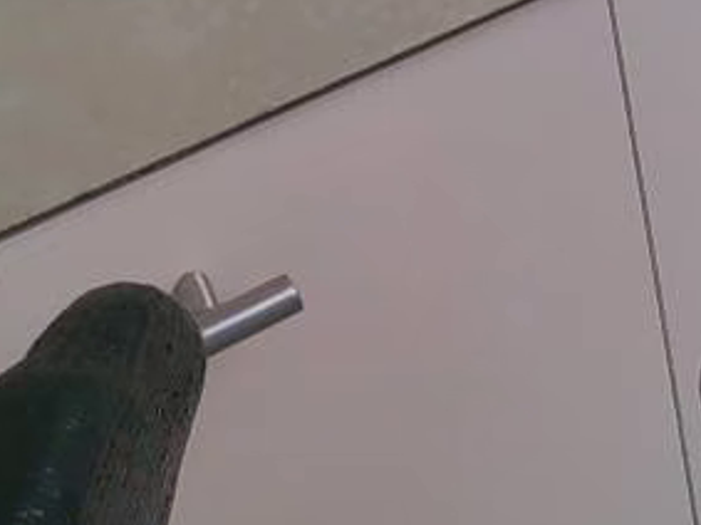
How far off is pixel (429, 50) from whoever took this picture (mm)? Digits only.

284

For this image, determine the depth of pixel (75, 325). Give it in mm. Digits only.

89

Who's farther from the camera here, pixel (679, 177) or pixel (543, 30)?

pixel (679, 177)

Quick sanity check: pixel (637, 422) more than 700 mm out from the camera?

Nope

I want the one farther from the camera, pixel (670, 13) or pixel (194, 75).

pixel (670, 13)

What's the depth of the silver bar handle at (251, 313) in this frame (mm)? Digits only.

269

